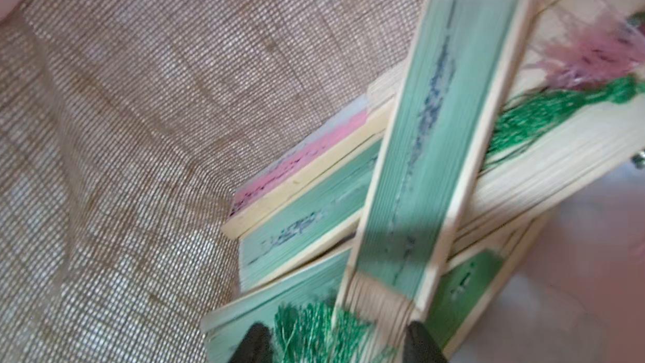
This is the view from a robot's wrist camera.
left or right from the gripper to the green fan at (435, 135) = Right
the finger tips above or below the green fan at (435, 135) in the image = Below
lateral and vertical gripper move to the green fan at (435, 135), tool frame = 3.6 cm to the right; 3.0 cm up
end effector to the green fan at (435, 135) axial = 5.5 cm
